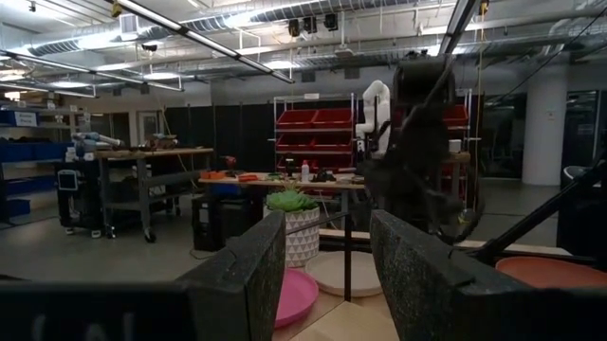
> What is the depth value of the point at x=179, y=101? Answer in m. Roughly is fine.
About 5.33 meters from the camera.
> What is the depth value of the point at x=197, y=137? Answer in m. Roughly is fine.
About 4.76 meters from the camera.
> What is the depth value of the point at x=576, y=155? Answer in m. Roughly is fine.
About 4.73 meters from the camera.
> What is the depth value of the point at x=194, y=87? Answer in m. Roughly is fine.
About 5.35 meters from the camera.
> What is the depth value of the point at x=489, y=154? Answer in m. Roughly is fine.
About 4.92 meters from the camera.
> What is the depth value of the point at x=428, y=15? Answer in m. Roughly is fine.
About 4.30 meters from the camera.
